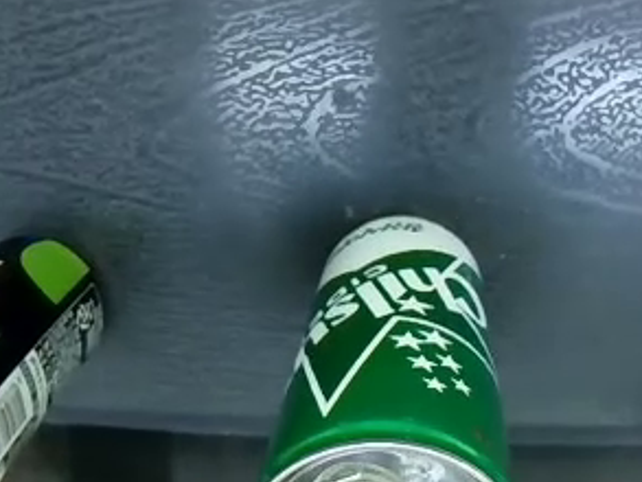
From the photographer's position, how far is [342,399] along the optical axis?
0.540ft

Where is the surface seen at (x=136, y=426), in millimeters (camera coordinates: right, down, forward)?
(-76, 74, 314)

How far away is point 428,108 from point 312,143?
40 mm

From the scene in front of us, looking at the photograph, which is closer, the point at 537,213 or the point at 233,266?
the point at 537,213

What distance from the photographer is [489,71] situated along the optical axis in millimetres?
252

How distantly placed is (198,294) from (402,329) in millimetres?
118

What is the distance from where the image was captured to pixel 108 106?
271mm

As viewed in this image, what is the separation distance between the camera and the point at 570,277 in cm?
27.1

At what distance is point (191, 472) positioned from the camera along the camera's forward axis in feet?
0.980

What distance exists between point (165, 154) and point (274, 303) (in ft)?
0.218

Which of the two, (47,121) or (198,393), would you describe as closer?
(47,121)

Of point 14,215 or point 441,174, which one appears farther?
point 14,215

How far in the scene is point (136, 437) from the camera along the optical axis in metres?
0.312

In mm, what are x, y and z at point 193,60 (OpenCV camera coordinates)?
(-43, -61, 262)

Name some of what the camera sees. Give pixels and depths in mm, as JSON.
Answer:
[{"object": "green can", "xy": [386, 423], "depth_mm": 154}]

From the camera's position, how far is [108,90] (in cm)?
26.9

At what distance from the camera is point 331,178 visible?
27.1cm

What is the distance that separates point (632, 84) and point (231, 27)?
0.133m
